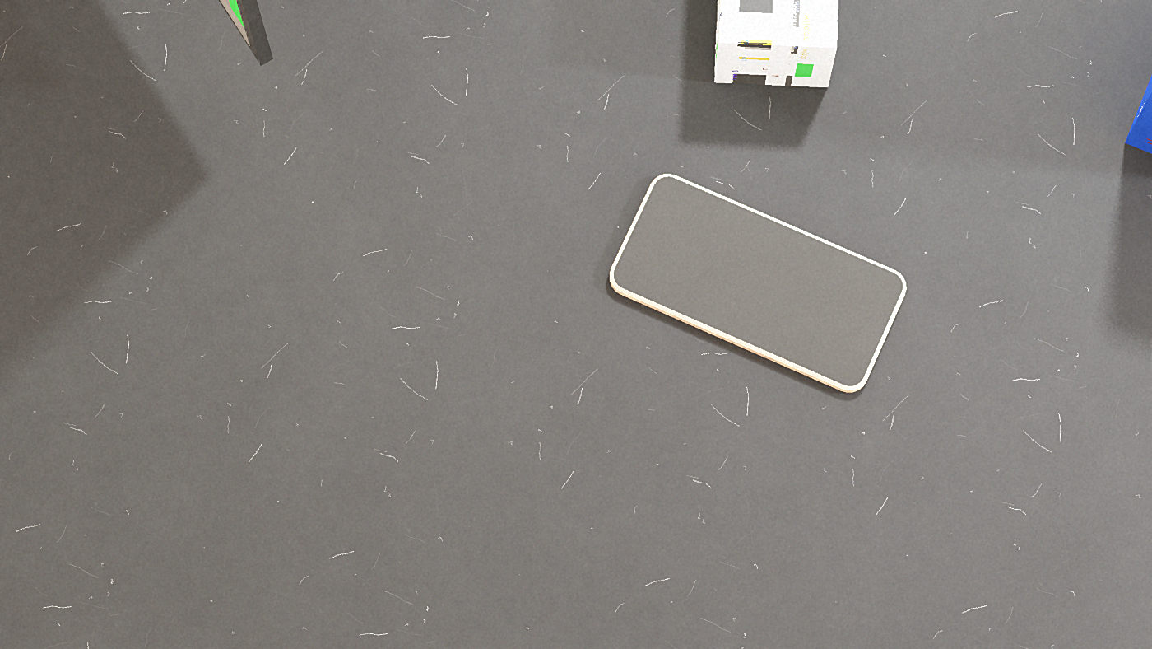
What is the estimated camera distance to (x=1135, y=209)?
1771 mm

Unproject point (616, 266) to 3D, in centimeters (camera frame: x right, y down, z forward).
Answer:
(2.3, -3.3, 175.4)

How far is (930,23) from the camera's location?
1801mm

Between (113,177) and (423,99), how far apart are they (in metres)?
0.186

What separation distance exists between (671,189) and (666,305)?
7.0 cm

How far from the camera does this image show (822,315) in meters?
1.746

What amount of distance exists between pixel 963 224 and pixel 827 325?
103 mm

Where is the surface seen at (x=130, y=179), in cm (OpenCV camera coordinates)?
(-25.9, -8.4, 177.7)

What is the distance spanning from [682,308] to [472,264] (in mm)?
124

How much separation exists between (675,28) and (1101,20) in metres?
0.251

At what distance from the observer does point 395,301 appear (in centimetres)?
175.7

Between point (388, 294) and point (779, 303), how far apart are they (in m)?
0.225

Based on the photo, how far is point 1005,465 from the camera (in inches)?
68.14

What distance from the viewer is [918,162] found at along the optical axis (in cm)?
177.9

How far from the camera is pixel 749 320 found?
68.71 inches

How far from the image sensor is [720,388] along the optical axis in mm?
1743

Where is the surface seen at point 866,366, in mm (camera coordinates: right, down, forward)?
(165, 24, 1738)

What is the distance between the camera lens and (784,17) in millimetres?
1731
